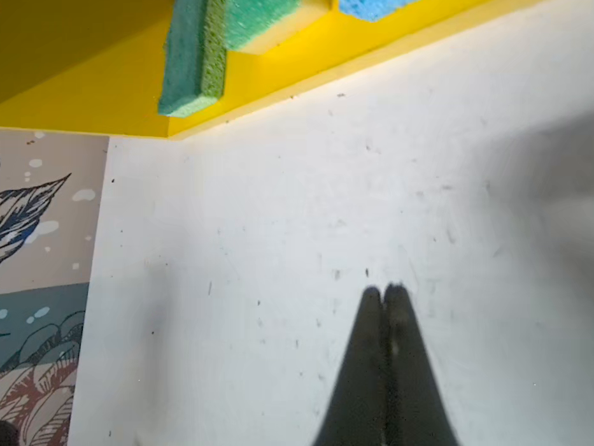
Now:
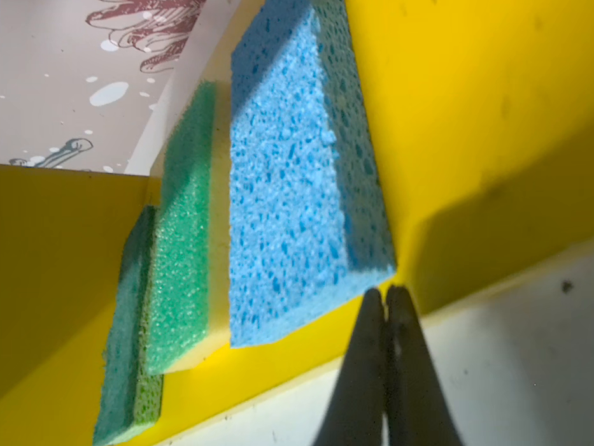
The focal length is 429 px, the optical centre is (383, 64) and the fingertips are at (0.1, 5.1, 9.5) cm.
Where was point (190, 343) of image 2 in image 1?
[283, 11]
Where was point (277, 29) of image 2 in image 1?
out of view
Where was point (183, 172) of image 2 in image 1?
out of view
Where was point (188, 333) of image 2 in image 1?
[280, 3]
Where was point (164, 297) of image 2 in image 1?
out of view
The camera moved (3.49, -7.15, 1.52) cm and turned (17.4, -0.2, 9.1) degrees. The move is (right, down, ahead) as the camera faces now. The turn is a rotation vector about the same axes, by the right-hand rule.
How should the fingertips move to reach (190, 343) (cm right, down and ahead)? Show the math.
In image 1: (283, 11)
Lens distortion: small, but non-square pixels can throw off triangulation
Depth by eye ≈ 16.9 cm
Right of the camera ≈ -7.7 cm
Down from the camera ≈ 10.2 cm
From the fingertips = (right, down, depth) - fingertips = (-7.7, 10.2, 16.9) - (0.1, 5.1, 9.5) = (-7.8, 5.1, 7.4) cm
If I closed now, would that point be between the fingertips? no
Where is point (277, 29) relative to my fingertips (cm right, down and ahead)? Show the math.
In image 1: out of view, so can't triangulate
Depth by eye ≈ 15.6 cm
Right of the camera = (x - centre x) × depth / focal length = (277 - 383) × 15.6 / 429 = -3.9 cm
Down from the camera = (y - centre y) × depth / focal length = (29 - 64) × 15.6 / 429 = -1.3 cm
From the fingertips = (right, down, depth) - fingertips = (-3.9, -1.3, 15.6) - (0.1, 5.1, 9.5) = (-4.0, -6.4, 6.1) cm
If I closed now, would that point be between the fingertips? no
